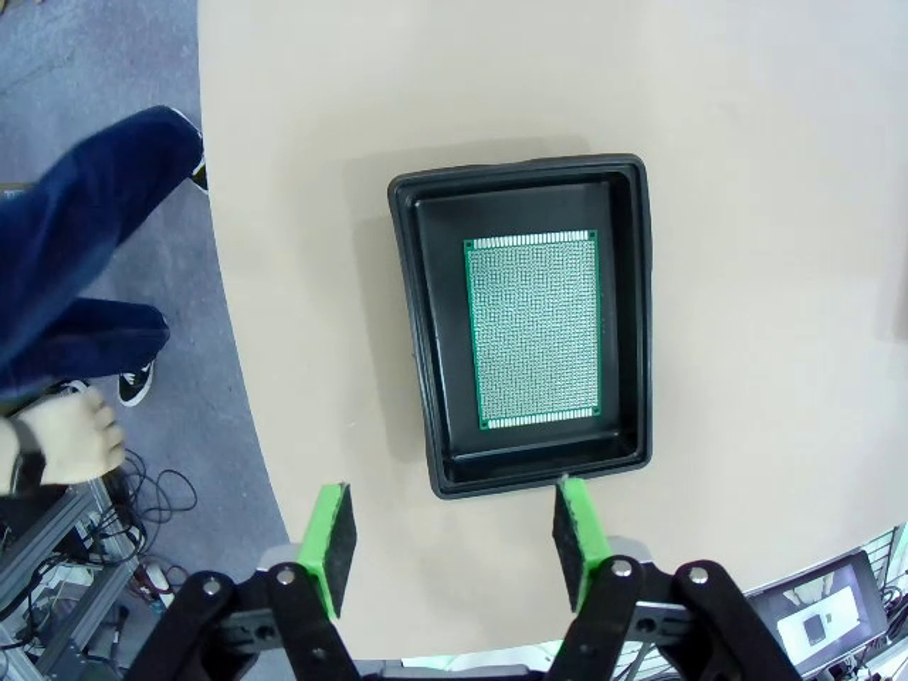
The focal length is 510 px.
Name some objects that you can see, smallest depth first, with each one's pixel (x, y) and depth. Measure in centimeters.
black plastic tray: [433, 212]; 27.9 cm
green perforated circuit board: [534, 301]; 29.8 cm
black monitor: [819, 616]; 52.5 cm
black sneaker: [73, 385]; 112.8 cm
black sneaker: [132, 388]; 115.9 cm

